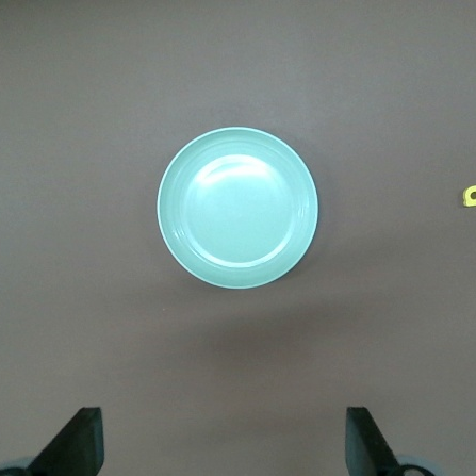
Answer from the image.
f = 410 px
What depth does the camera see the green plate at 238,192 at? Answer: 0.523 m.
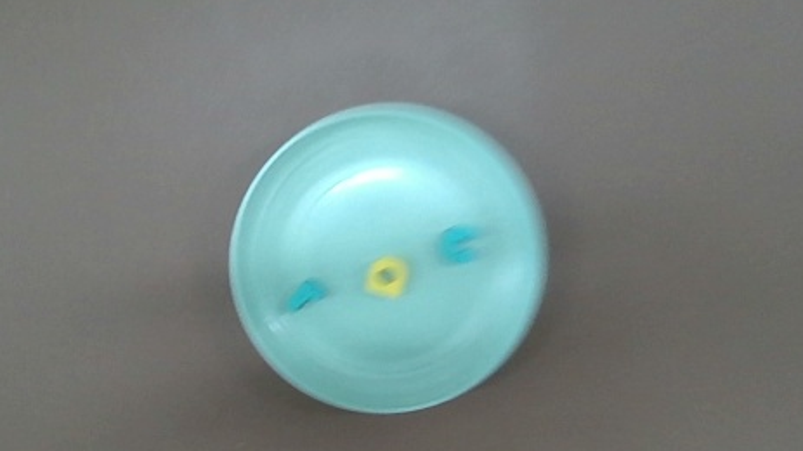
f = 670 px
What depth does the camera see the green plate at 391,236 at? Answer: 0.442 m.
